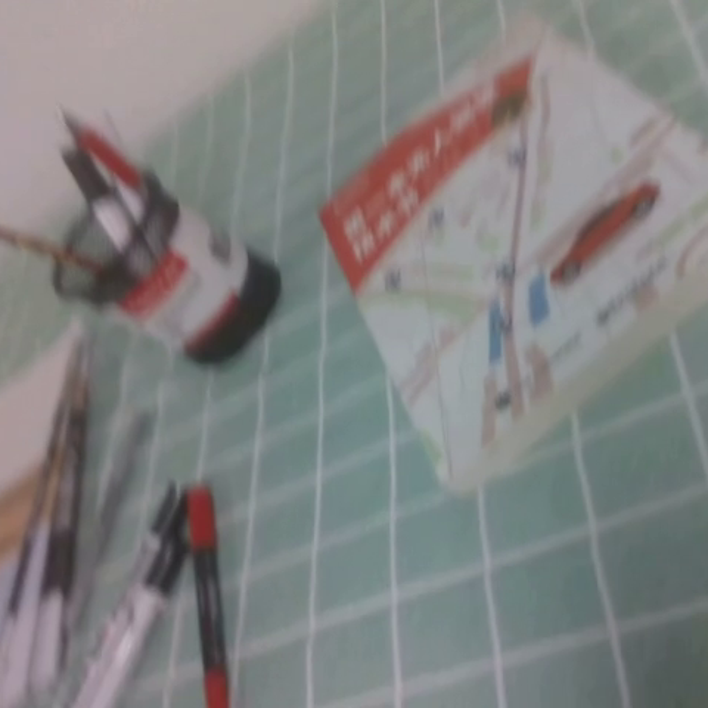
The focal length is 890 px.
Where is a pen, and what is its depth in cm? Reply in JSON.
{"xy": [201, 519], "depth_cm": 47.7}
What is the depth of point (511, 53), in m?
0.482
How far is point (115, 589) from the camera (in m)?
0.509
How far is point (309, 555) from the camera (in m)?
0.419
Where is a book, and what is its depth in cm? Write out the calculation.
Location: (546, 221)
Endpoints: (387, 365), (669, 112)
Size in the image = √((669 − 387)² + (365 − 112)²) = 379 px
Real size ≈ 17.0 cm
Distance from the camera = focal length × real size / size in the image = 890 × 17.0 / 379 = 39.9 cm
